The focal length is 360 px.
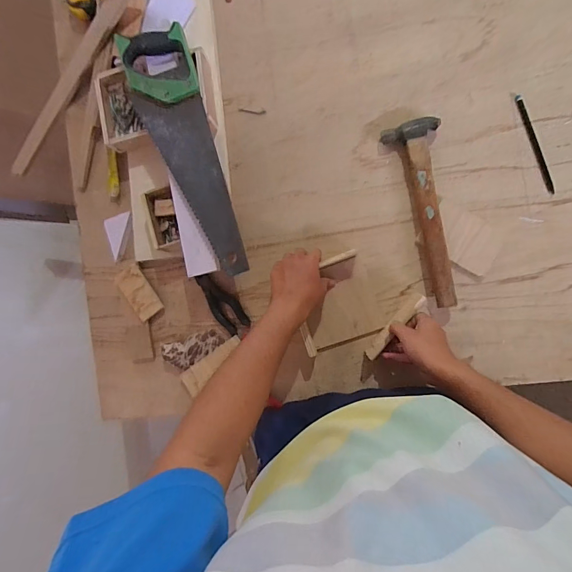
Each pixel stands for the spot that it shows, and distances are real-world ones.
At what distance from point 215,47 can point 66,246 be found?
777 mm

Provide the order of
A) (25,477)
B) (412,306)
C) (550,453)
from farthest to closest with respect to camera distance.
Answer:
(25,477) → (412,306) → (550,453)

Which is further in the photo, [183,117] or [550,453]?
[183,117]

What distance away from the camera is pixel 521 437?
384 millimetres

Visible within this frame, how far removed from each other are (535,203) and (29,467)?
4.637 feet

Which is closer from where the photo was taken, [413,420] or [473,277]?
[413,420]

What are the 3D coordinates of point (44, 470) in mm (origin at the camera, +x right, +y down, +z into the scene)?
(-727, 555, 1088)

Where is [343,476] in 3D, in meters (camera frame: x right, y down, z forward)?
(0.052, 0.171, 0.325)

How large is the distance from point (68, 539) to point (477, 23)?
2.841 feet

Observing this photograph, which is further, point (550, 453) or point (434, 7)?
point (434, 7)

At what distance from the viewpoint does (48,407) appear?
1.134 m

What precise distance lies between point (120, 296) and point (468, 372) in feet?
1.981

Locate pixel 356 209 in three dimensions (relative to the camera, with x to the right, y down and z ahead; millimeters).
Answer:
(124, -133, 630)

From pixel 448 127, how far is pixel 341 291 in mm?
325

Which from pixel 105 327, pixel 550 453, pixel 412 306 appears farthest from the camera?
pixel 105 327

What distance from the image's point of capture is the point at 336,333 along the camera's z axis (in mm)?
622

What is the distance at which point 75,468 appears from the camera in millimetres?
1141

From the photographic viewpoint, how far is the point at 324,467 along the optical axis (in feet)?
1.181

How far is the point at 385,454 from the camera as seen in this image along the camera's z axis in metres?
0.337

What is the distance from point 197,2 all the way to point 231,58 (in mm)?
126

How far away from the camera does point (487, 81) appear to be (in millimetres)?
597

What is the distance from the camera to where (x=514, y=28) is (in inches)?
23.32

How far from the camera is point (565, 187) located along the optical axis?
56.9cm
